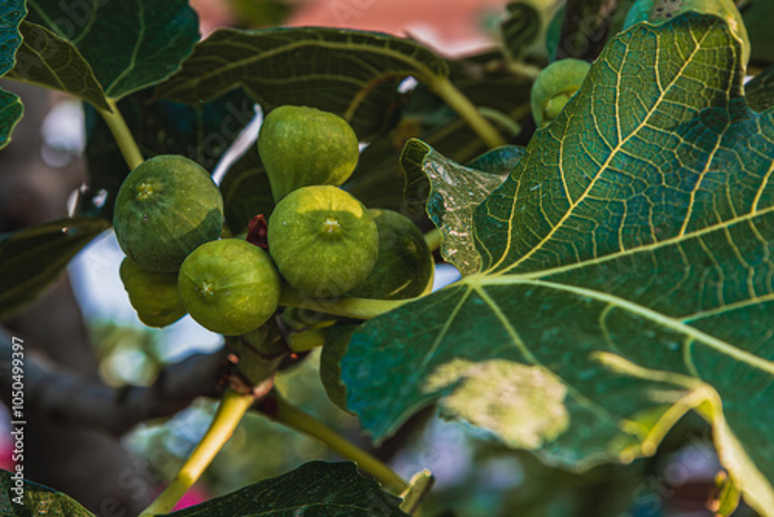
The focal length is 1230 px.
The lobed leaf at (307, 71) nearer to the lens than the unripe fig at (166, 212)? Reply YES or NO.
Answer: NO
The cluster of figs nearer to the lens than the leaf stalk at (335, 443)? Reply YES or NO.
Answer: YES
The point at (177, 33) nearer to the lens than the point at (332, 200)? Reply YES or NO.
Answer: NO
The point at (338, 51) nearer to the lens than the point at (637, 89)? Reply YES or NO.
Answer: NO
